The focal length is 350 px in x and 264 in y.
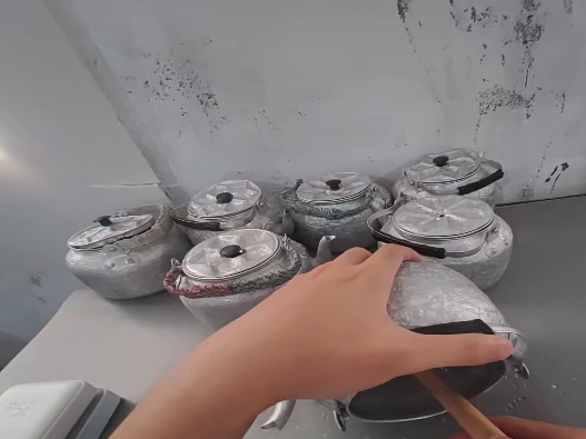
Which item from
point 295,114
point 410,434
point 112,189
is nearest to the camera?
point 410,434

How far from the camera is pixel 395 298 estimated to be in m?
0.19

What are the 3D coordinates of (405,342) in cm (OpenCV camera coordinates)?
(5.0, 7.4, 14.4)

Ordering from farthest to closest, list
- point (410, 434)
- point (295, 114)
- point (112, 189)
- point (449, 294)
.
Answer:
point (112, 189), point (295, 114), point (410, 434), point (449, 294)

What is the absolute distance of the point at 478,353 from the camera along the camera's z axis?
0.15 m

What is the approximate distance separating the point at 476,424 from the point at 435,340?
102mm

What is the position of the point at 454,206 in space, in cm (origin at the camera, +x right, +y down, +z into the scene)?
(17.0, -1.9, 35.0)

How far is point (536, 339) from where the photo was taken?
0.27 m

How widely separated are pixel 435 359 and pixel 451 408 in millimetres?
103

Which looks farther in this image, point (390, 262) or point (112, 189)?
point (112, 189)

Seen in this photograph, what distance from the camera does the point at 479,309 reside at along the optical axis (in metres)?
0.19

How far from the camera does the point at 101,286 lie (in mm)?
490

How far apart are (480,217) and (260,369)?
0.28 m

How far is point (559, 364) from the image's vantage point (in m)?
0.24

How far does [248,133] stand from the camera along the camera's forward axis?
536 millimetres

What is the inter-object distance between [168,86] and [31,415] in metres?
0.47

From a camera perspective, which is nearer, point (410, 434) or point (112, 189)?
point (410, 434)

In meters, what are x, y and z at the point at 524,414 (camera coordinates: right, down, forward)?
(0.173, 0.196, 0.214)

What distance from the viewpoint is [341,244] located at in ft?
1.48

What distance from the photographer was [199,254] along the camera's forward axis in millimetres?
389

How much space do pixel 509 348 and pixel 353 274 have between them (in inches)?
3.79

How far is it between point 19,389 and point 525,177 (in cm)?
70.8
